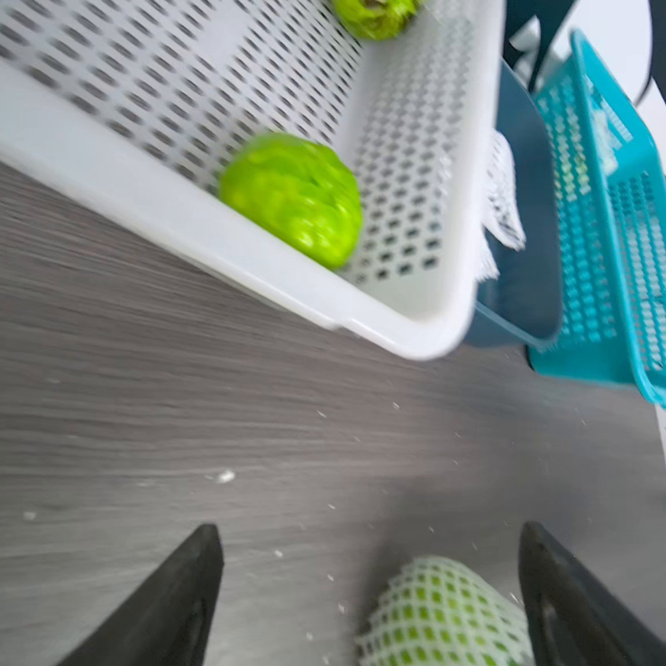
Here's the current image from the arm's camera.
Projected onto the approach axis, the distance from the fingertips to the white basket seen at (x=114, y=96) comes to 15.3 cm.
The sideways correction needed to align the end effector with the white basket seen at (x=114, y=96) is 12.1 cm to the left.
